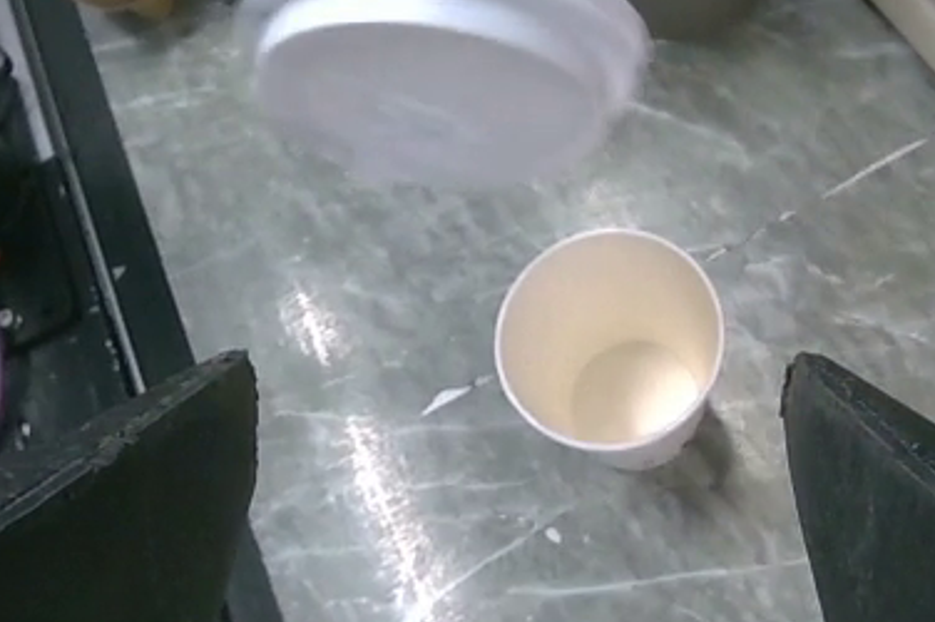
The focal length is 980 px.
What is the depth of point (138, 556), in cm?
10.8
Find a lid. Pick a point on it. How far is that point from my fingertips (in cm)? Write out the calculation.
Where the fingertips would meet: at (520, 377), depth ≈ 14.9 cm
Lid: at (428, 51), depth ≈ 18.8 cm
Ahead = object depth - fingertip depth = 18.8 - 14.9 = 3.9 cm
Right of the fingertips ≈ -1.9 cm
Down from the fingertips ≈ -5.8 cm
Straight-line distance = sqrt(ahead^2 + right^2 + down^2) = sqrt(3.9^2 + (-1.9)^2 + (-5.8)^2) = 7.2 cm
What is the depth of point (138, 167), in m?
0.586
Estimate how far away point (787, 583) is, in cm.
42.9
